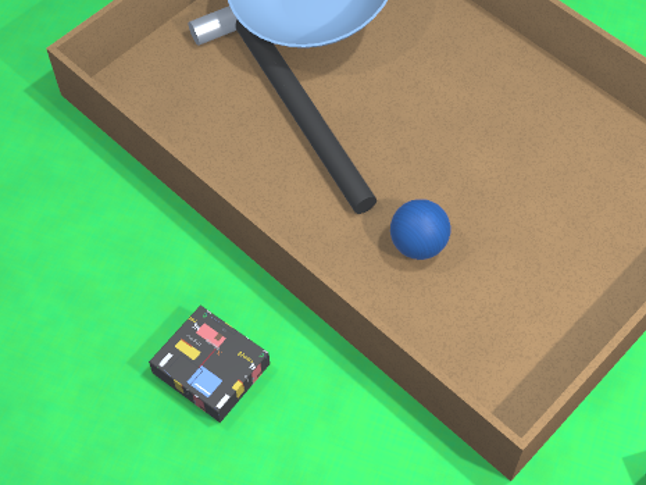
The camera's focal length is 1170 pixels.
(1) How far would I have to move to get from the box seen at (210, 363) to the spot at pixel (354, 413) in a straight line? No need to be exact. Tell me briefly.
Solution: Roughly 13 centimeters.
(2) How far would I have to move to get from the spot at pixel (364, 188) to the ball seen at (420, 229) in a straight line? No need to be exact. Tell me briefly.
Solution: Roughly 8 centimeters.
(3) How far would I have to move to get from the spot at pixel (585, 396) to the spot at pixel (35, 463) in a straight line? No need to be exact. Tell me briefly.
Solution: Roughly 48 centimeters.
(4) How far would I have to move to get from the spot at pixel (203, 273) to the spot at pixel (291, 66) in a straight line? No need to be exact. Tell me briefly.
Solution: Roughly 26 centimeters.
